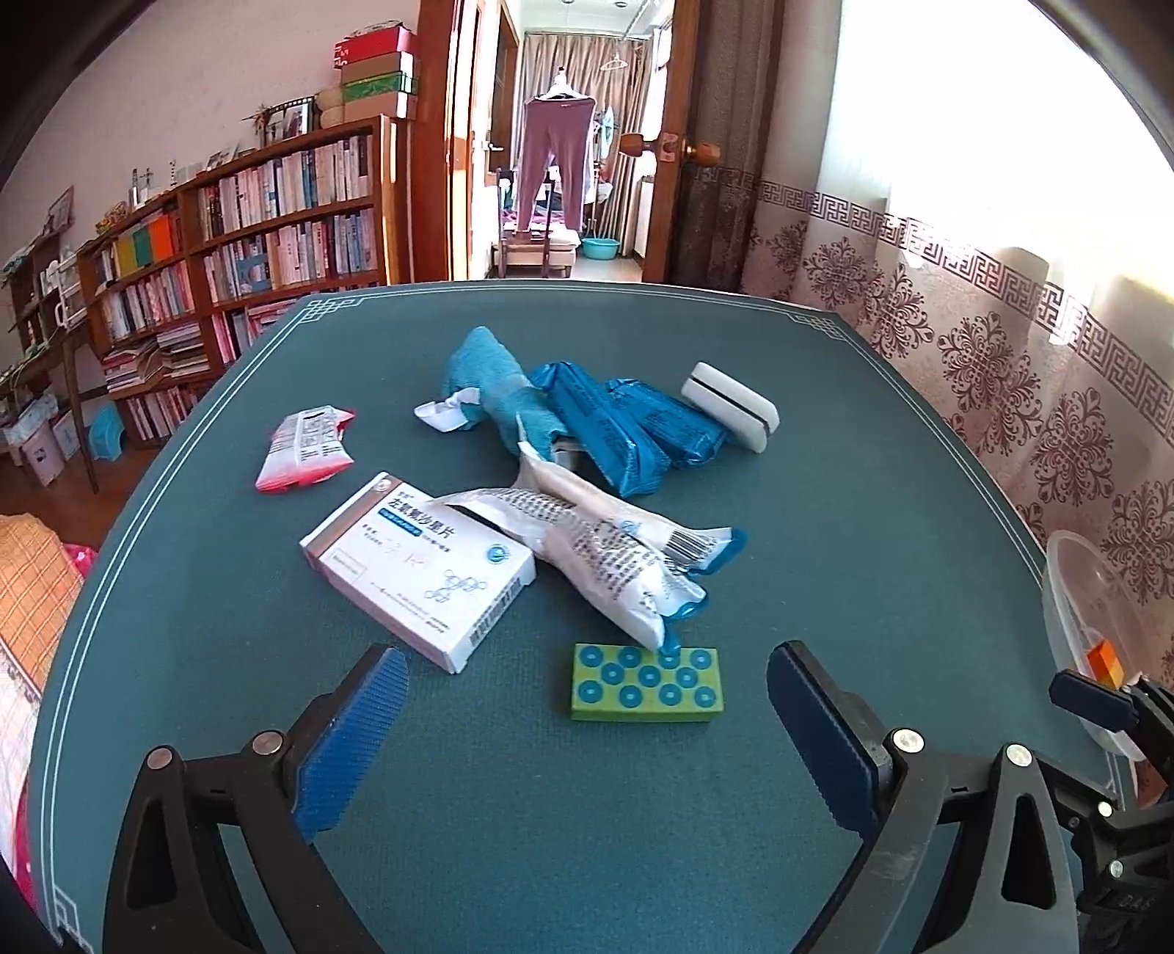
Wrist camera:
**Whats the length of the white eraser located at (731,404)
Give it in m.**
About 0.066 m.

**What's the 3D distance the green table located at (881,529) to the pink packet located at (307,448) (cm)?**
About 36.8 cm.

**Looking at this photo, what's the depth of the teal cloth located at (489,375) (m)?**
About 0.260 m.

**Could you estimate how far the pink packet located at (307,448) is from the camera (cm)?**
About 22.9 cm.

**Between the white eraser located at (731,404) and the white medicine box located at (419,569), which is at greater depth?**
The white eraser.

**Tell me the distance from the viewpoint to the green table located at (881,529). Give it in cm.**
About 25.7 cm.

